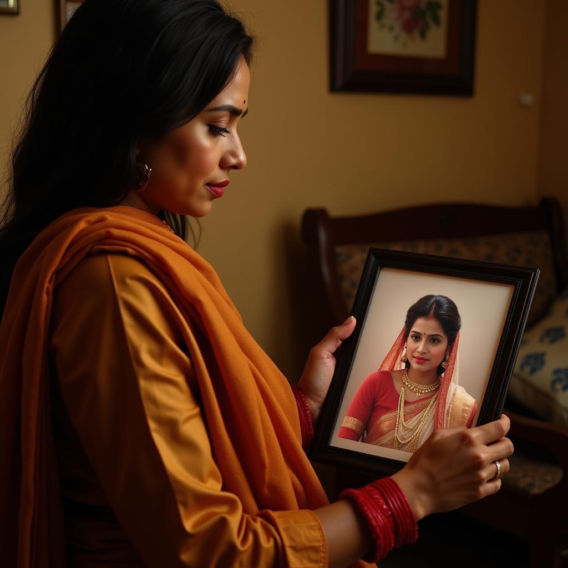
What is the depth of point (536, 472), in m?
2.213
